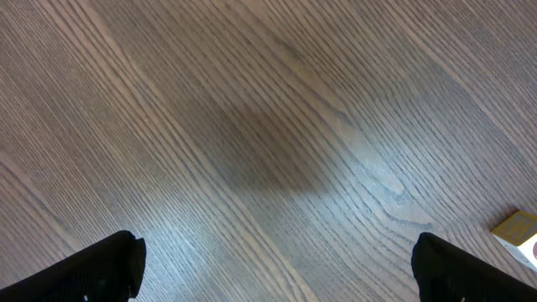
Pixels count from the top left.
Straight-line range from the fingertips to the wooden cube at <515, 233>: 8.9 in.
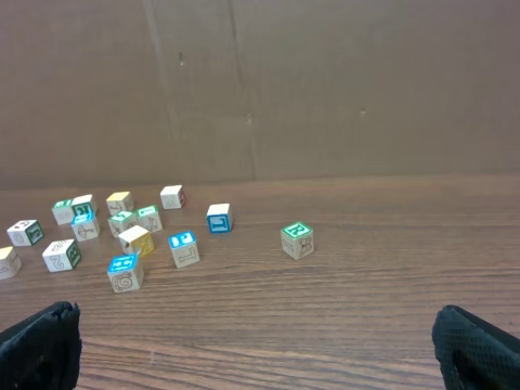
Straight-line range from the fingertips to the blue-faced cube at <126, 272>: 13.4 in.
